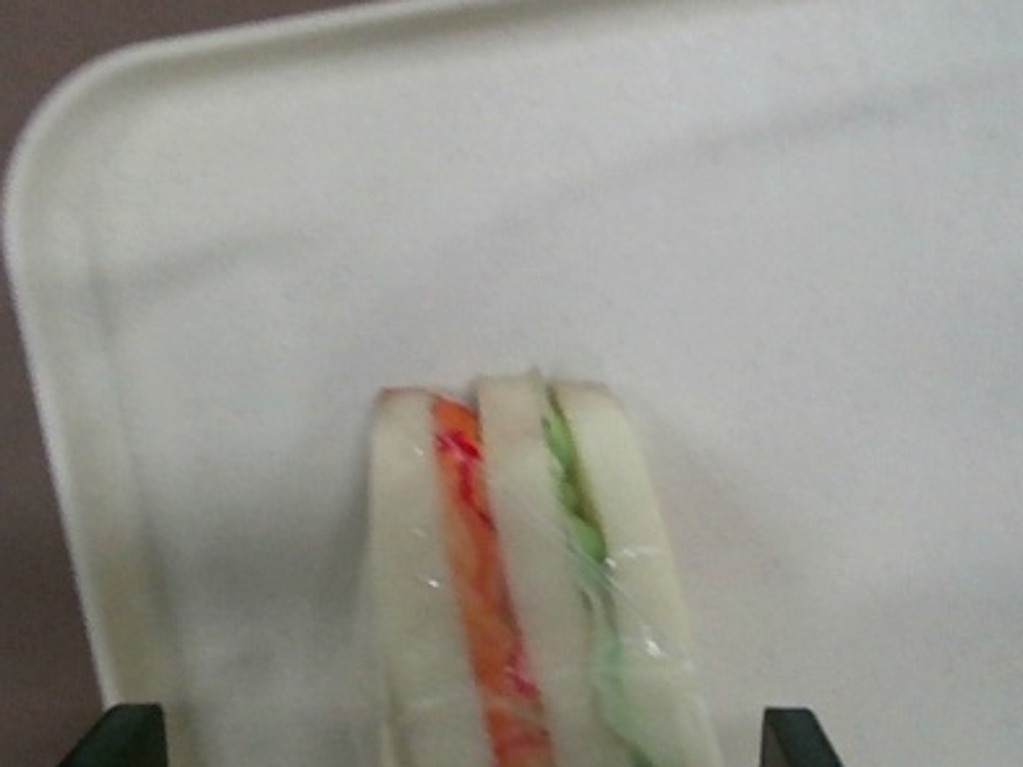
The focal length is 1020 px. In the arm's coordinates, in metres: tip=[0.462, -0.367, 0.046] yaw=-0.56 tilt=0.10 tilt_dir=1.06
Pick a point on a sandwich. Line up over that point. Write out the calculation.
Sandwich: at (541, 700)
Where the gripper would land: (472, 723)
Gap right in the picture ≈ 0.012 m
Gap up in the picture ≈ 0.006 m
Picture right, in the arm's axes = (cos(yaw), sin(yaw)) = (cos(-0.56), sin(-0.56)) = (0.847, -0.531)
Picture up, in the arm's axes = (-sin(yaw), cos(yaw)) = (0.531, 0.847)
Move = gap right * picture right + gap up * picture up = 0.012 * (0.847, -0.531) + 0.006 * (0.531, 0.847) = (0.013, -0.001) m
Goal = tip + move = (0.462, -0.367) + (0.013, -0.001) = (0.475, -0.368) m
Distance to move = sqrt(0.013^2 + (-0.001)^2) = 0.013 m
Lined up before moving (within 0.02 m)? 0.013 < 0.02, so yes
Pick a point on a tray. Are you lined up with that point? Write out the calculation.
Tray: at (959, 283)
Where the gripper would land: (472, 723)
Gap right in the picture ≈ 0.093 m
Gap up in the picture ≈ 0.071 m
Picture right, in the arm's axes = (cos(yaw), sin(yaw)) = (cos(-0.56), sin(-0.56)) = (0.847, -0.531)
Picture up, in the arm's axes = (-sin(yaw), cos(yaw)) = (0.531, 0.847)
Move = gap right * picture right + gap up * picture up = 0.093 * (0.847, -0.531) + 0.071 * (0.531, 0.847) = (0.116, 0.011) m
Goal = tip + move = (0.462, -0.367) + (0.116, 0.011) = (0.578, -0.356) m
Distance to move = sqrt(0.116^2 + 0.011^2) = 0.117 m
Lined up (within 0.02 m)? 0.117 >= 0.02, so no
